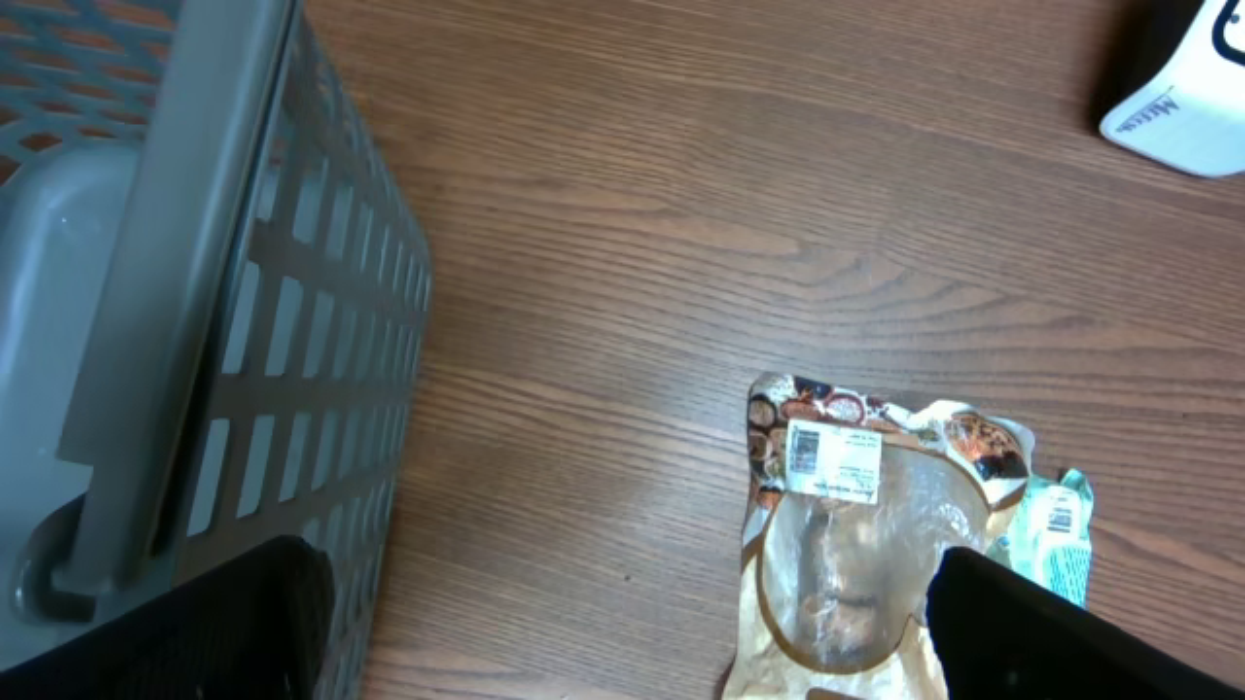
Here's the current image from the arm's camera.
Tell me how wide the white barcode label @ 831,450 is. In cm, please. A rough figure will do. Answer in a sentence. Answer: I'd put it at 5cm.
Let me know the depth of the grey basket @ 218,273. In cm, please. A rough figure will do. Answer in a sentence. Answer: Its depth is about 11cm.
